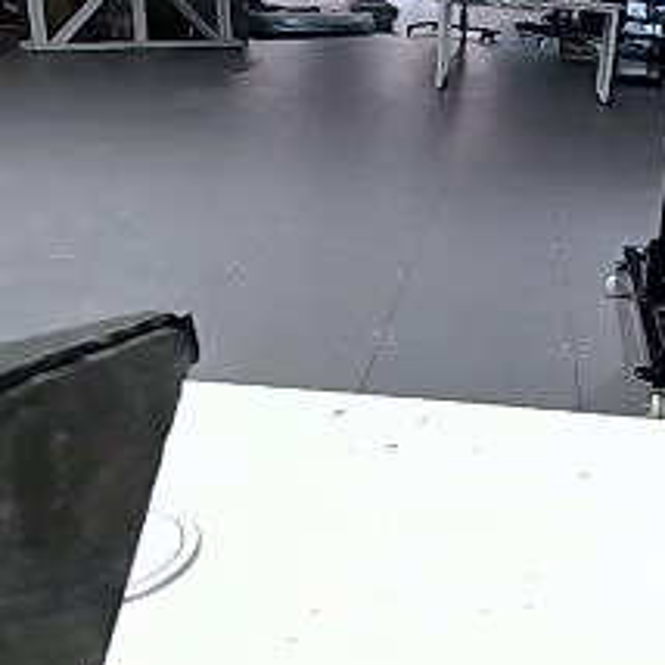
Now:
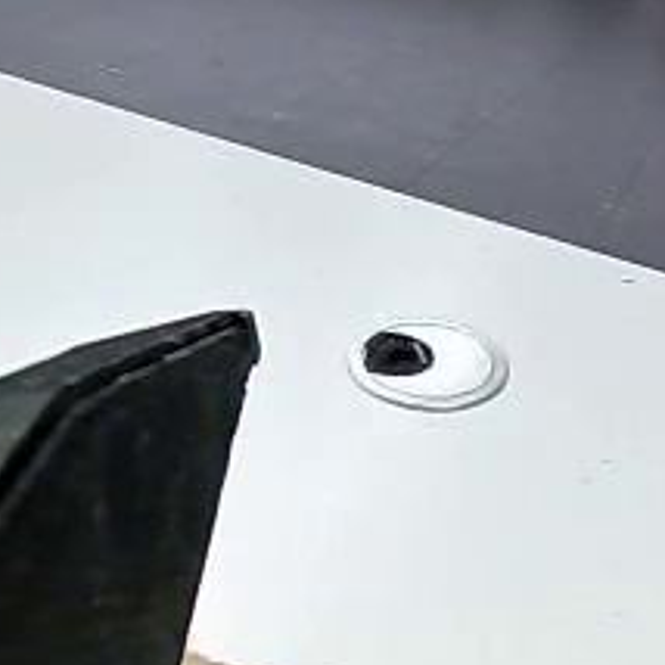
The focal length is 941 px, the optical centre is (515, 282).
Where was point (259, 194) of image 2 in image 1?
out of view
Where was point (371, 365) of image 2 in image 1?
hidden
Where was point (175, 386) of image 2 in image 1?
on the gripper
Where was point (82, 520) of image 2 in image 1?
on the gripper
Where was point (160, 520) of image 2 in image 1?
on the gripper
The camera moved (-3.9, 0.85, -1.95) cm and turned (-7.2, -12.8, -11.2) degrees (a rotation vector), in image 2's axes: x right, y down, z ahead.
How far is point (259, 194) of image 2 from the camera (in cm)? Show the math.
Same point in image 1: out of view, so can't triangulate
Estimated depth ≈ 46.3 cm
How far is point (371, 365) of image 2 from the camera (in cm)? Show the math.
Same point in image 1: hidden, so can't triangulate
Estimated depth ≈ 35.1 cm
